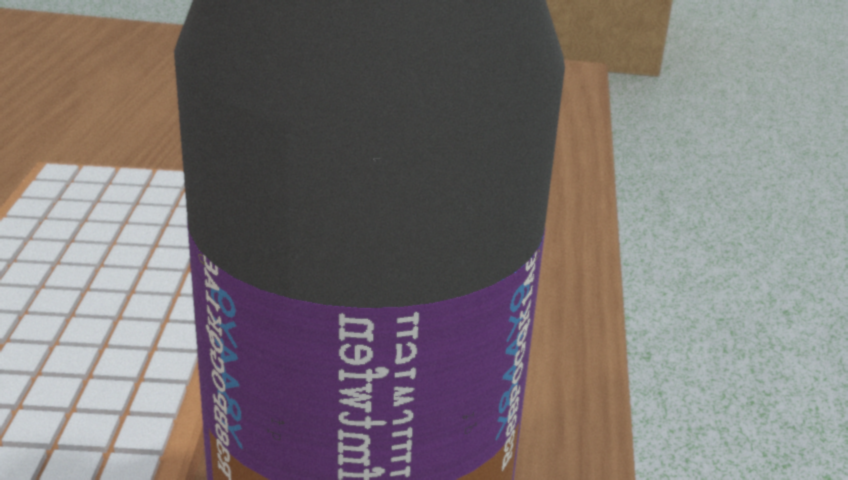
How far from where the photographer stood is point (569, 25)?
275.6 cm

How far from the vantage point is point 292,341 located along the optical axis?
0.190 meters

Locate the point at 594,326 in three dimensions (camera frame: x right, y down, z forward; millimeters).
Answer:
(75, 38, 447)

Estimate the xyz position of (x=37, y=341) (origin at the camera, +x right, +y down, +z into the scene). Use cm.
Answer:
(-14.9, 3.9, 39.1)

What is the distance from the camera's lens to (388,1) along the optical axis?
0.538ft

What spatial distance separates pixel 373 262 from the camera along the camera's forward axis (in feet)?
0.589

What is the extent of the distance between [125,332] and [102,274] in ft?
0.151

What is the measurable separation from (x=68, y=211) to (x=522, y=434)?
0.243m

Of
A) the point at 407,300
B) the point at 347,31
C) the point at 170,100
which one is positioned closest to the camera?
the point at 347,31

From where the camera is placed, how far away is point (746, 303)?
5.977 ft

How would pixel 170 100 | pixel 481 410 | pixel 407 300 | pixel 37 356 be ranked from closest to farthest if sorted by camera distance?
pixel 407 300 < pixel 481 410 < pixel 37 356 < pixel 170 100

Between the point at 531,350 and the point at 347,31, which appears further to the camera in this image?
the point at 531,350

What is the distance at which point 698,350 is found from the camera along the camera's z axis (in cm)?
168.9

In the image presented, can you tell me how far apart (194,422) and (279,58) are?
221 mm

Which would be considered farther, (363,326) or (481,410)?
(481,410)

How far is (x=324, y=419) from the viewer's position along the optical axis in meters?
0.198

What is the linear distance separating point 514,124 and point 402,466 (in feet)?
0.245

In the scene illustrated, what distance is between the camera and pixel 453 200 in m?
0.177

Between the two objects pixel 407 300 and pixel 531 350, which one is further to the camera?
pixel 531 350

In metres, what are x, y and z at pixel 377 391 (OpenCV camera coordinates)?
(-0.009, 0.029, 0.194)

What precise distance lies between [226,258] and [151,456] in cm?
17.2

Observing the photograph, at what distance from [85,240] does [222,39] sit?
308mm

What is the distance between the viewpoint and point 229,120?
0.174 m
